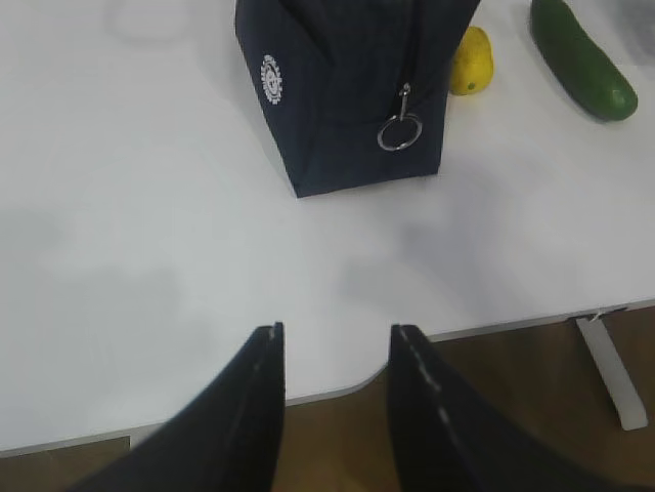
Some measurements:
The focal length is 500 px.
Which is closer to where the photo was taken from, the surface at (179, 218) or the cucumber near (582, 59)? -> surface at (179, 218)
Tell me the distance between the cucumber near (582, 59) and the lemon near (472, 64). (in cm) Just the number. -> 11.8
The table near (154, 256) and the lemon near (472, 64): which is further from the camera? -> lemon
So how far away from us is the lunch bag near (348, 92) in this picture in cm? Just the number. -> 29.9
Find the depth of the surface at (479, 130). (in cm) Just the number. -> 46.1
From the camera, how far is the surface at (145, 52) in cm? Just the number. -> 46.1
Is it the surface at (507, 40) or the surface at (486, 418) that's farther from the camera? -> surface at (507, 40)
